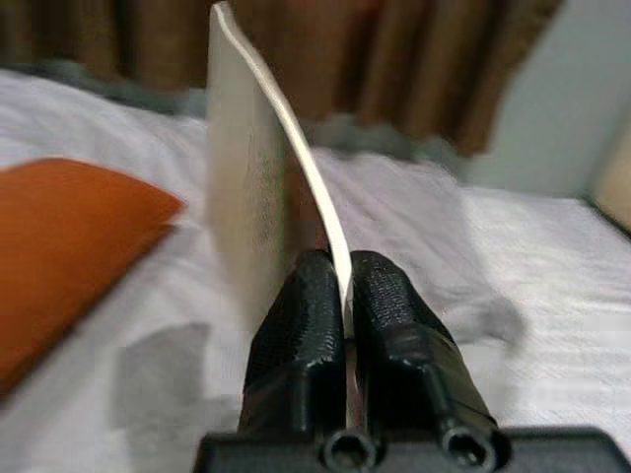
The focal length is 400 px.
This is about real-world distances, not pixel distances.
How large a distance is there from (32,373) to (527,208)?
1.039 metres

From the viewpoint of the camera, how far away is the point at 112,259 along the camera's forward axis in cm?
44.3

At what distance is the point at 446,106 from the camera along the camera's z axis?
3.117ft

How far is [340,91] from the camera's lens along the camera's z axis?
3.058ft

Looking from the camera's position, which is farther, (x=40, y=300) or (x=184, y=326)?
(x=184, y=326)

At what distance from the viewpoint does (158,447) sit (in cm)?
33.1

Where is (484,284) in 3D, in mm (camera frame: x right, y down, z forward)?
(275, 81, 646)

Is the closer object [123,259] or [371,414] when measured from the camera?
[371,414]

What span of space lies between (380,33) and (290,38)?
0.649 ft

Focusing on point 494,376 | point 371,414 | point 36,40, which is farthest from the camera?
point 36,40

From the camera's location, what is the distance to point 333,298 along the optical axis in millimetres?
73

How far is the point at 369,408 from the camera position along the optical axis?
0.227 feet

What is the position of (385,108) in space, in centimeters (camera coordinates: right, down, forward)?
(17.0, -30.2, 96.2)

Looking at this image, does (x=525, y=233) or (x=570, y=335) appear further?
(x=525, y=233)

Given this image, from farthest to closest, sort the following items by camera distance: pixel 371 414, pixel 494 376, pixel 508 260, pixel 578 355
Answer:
1. pixel 508 260
2. pixel 578 355
3. pixel 494 376
4. pixel 371 414

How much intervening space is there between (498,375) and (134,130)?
85.1 centimetres

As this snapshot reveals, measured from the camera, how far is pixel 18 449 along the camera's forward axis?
313 millimetres

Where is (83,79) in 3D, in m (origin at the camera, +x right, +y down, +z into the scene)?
(-0.584, -0.392, 1.003)

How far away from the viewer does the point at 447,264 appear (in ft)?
2.103

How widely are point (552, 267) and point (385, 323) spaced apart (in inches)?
32.93

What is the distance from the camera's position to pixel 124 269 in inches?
20.34

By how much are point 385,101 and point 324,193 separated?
36.12 inches

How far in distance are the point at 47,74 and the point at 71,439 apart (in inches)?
39.35
